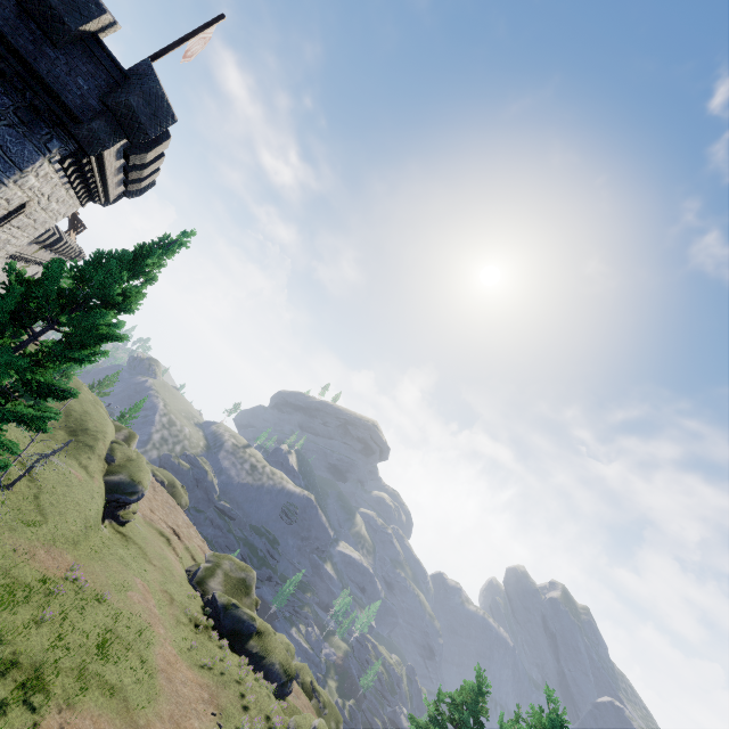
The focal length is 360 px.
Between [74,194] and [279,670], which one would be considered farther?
[279,670]

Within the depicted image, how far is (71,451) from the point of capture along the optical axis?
3778 cm

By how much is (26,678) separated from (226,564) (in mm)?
31567

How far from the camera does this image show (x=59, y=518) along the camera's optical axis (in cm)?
2623

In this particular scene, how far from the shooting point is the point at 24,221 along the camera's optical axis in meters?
15.3

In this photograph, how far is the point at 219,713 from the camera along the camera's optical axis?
74.3 feet

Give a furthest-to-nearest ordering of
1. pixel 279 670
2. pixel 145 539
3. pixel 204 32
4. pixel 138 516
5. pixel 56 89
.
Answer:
pixel 138 516 > pixel 145 539 > pixel 279 670 > pixel 204 32 > pixel 56 89

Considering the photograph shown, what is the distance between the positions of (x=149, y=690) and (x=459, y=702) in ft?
60.5

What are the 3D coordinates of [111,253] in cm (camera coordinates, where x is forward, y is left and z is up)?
(1084, 754, 330)

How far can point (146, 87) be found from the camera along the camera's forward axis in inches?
459

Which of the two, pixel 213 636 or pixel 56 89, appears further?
pixel 213 636

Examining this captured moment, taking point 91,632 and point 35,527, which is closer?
point 91,632

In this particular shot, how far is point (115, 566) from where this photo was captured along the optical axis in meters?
29.6

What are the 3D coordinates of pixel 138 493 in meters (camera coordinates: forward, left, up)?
(40.09, 24.87, -14.22)

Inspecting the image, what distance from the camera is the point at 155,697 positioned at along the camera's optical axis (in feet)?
65.7

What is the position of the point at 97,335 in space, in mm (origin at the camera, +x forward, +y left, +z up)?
(10664, 7815, 850)

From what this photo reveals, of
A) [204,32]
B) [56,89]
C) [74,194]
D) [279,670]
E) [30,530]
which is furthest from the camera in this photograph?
[279,670]

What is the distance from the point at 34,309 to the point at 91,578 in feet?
79.6

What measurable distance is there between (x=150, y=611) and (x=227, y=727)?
10.7m

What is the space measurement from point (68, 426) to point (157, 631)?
87.7 feet

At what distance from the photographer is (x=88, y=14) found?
10641 mm

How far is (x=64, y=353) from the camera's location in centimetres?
1027

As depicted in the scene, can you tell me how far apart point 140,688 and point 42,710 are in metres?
6.55
